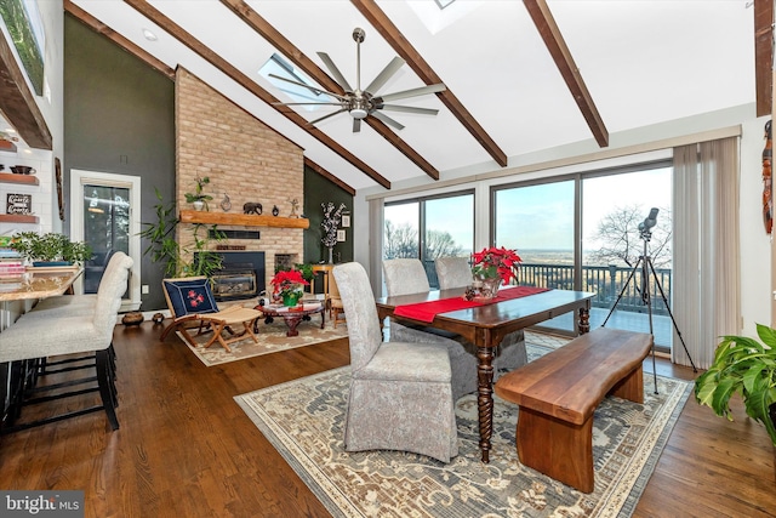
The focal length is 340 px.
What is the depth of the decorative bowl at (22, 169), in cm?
311.9
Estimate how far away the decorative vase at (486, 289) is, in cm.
256.8
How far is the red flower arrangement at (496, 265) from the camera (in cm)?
253.7
